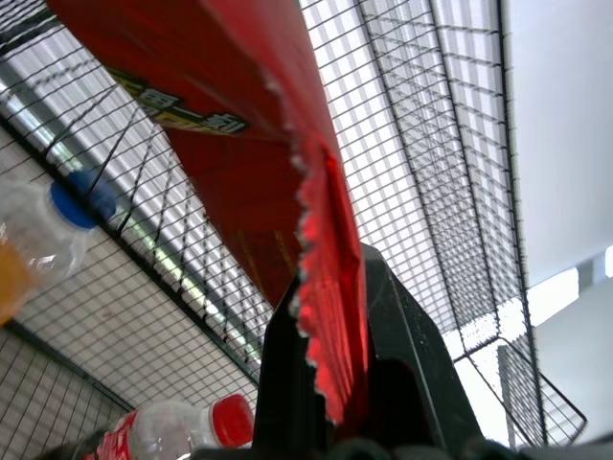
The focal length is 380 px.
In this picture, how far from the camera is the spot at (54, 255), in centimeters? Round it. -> 20 cm
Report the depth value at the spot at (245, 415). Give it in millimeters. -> 226 mm
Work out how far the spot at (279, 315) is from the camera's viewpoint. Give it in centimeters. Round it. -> 7 cm
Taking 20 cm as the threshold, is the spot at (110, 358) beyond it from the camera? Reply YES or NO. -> YES
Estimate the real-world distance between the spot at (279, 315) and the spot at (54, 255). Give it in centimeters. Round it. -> 19 cm
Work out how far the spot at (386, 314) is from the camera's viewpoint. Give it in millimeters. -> 69 mm
